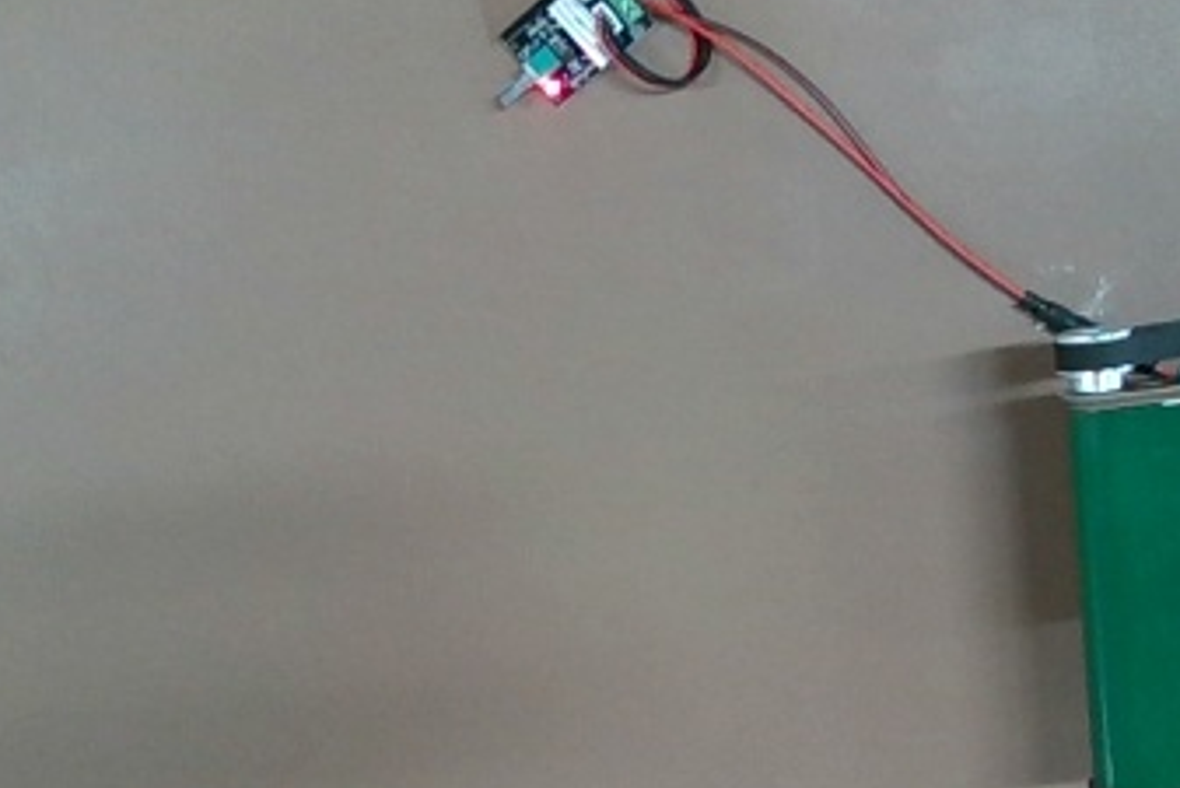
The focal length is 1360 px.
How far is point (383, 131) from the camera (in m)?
0.53
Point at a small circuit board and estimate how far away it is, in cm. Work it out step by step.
Location: (586, 15)
Edges: (533, 9), (589, 76)
Span in pixels = √((589 − 533)² + (76 − 9)²) = 87 px
Real span ≈ 3.2 cm
Distance = focal length × real span / span in pixels = 1360 × 3.2 / 87 = 50.0 cm
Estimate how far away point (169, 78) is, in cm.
53.2
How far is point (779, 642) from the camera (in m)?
0.57
